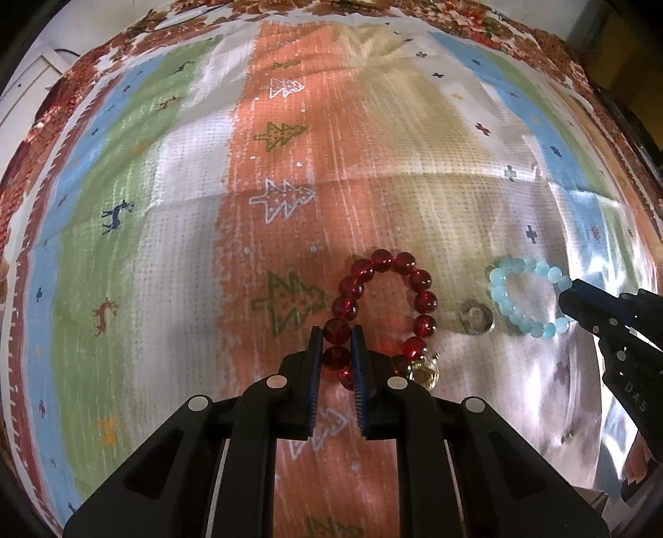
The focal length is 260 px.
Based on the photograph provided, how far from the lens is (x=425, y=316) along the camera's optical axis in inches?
5.25

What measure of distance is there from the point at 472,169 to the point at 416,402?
0.18 m

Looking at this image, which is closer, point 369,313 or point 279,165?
point 369,313

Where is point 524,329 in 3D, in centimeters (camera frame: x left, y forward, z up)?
(-12.9, 13.7, -3.9)

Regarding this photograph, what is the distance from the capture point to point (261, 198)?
157 millimetres

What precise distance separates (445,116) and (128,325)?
0.31 meters

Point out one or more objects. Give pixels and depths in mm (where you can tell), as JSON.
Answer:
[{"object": "red bracelet", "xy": [418, 281]}, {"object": "gold charm", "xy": [424, 372], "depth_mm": 123}, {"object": "ring", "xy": [476, 315]}]

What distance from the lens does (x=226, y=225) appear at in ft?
0.49

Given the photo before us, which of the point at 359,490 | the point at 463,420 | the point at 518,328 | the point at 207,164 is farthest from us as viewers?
the point at 207,164

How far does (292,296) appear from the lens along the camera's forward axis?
138 mm

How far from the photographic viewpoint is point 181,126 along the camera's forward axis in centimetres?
17.3

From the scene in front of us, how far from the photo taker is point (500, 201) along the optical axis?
16.5cm

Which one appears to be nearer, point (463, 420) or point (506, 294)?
point (463, 420)

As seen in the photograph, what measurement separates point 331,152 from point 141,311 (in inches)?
6.73

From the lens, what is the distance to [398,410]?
68 mm

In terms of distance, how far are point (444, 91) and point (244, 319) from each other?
0.30 metres

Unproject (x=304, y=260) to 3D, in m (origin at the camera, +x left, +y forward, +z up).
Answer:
(0.018, 0.145, 0.007)

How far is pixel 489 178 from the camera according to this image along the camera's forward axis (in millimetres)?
171
